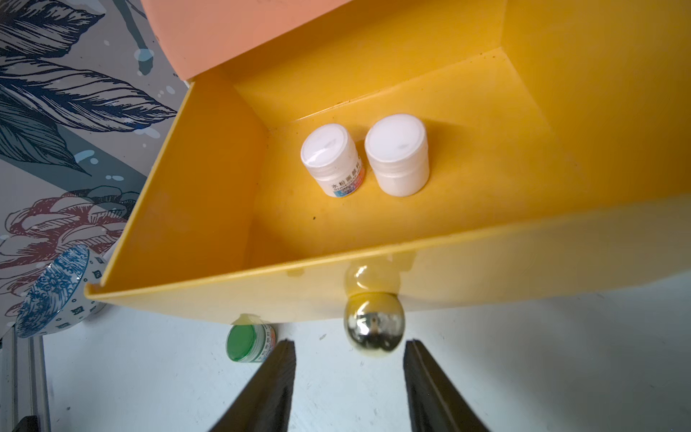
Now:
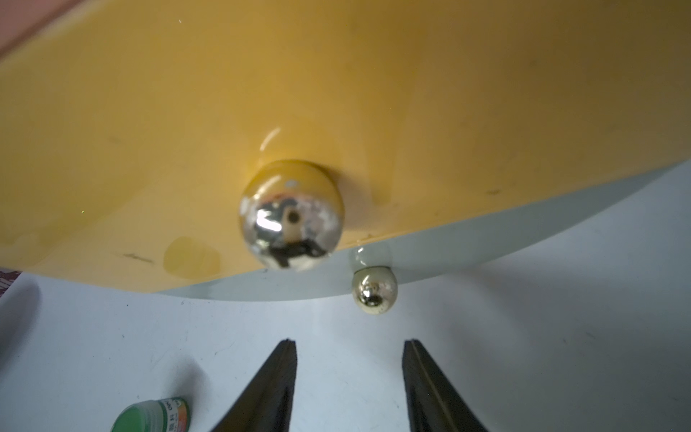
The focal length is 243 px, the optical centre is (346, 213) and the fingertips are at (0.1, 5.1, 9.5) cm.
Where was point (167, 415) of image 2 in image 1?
[265, 332]
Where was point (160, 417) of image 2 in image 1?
[262, 332]
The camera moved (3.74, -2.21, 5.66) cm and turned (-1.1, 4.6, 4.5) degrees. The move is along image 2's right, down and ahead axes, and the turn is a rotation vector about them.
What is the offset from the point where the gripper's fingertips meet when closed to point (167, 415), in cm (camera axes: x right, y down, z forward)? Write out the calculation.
Match in image 1: (265, 332)
Lens distortion: small
Corrected for the turn = (265, 332) rotated by (1.1, -4.6, -4.5) degrees = (253, 336)
Parallax in x = 253 - 167 = 86 px
Pixels from centre = 253 - 346 = -93 px
Depth = (focal length × move right - pixels from centre × move ahead) / parallax = (243 × 3.74 - (-93) × 5.66) / 86 = (908.82 - (-526.38)) / 86 = 1435.2 / 86 = 16.7 cm
Right of the camera ≈ -12.4 cm
Down from the camera ≈ 13.0 cm
From the fingertips = (right, down, depth) - fingertips = (-12.4, 13.0, 16.7) - (0.1, 5.1, 9.5) = (-12.5, 7.9, 7.2) cm
Is that point where the fingertips would close? no
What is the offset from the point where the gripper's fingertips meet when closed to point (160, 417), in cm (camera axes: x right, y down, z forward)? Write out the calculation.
Match in image 1: (262, 332)
Lens distortion: small
Corrected for the turn = (262, 332) rotated by (1.1, -4.6, -4.5) degrees = (250, 337)
Parallax in x = 250 - 160 = 90 px
Pixels from centre = 250 - 346 = -96 px
Depth = (focal length × move right - pixels from centre × move ahead) / parallax = (243 × 3.74 - (-96) × 5.66) / 90 = (908.82 - (-543.36)) / 90 = 1452.18 / 90 = 16.1 cm
Right of the camera ≈ -12.4 cm
Down from the camera ≈ 12.6 cm
From the fingertips = (right, down, depth) - fingertips = (-12.4, 12.6, 16.1) - (0.1, 5.1, 9.5) = (-12.5, 7.5, 6.6) cm
Is that point where the fingertips would close? no
